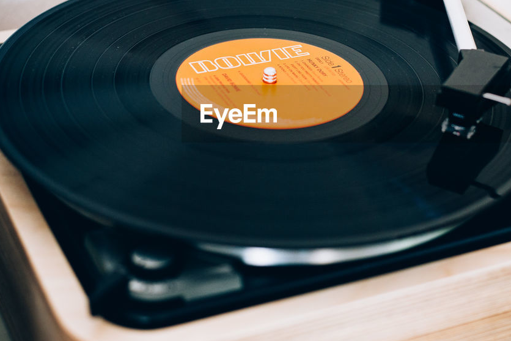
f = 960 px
1. The orange record label — depth? Roughly is fine. Don't use digits.
five hundred nine millimetres
2. the depth at the surface at (357, 41)? Roughly is fine. Don't use digits.
five hundred forty-one millimetres
3. what is distance of the surface at (402, 32) to the camera
Roughly is fine. Don't use digits.
five hundred forty-six millimetres
4. Find the distance between the orange record label located at (271, 81) and the surface at (357, 41). Roughly is fine. Don't use digits.
sixty-two millimetres
5. Distance, the surface at (402, 32) to the surface at (309, 52)? Roughly is fine. Don't use digits.
fifty-five millimetres
6. the depth at the surface at (309, 52)? Roughly is fine. Don't use digits.
five hundred thirty-nine millimetres
7. From this vantage point, how far off is the surface at (217, 45)? Roughly is fine. Don't use digits.
five hundred thirty-eight millimetres
